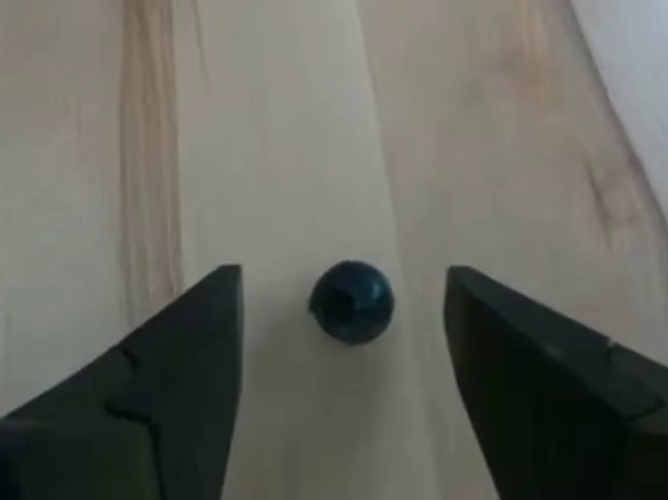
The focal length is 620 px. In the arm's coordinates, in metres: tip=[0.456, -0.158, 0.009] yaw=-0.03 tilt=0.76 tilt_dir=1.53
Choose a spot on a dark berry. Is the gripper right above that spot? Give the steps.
Dark berry: at (350, 303)
Going straight down, the gripper lands at: (356, 300)
Error right in the picture ≈ -0.001 m
Error up in the picture ≈ -0.001 m
Picture right, in the arm's axes = (cos(yaw), sin(yaw)) = (cos(-0.03), sin(-0.03)) = (1.000, -0.030)
Picture up, in the arm's axes = (-sin(yaw), cos(yaw)) = (0.030, 1.000)
Move = error right × picture right + error up × picture up = -0.001 × (1.000, -0.030) + (-0.001) × (0.030, 1.000) = (-0.001, -0.001) m
Target = tip + move = (0.456, -0.158) + (-0.001, -0.001) = (0.455, -0.159) m
Distance to move = √((-0.001)² + (-0.001)²) = 0.001 m
Lined up (within 0.02 m)? 0.001 < 0.02, so yes
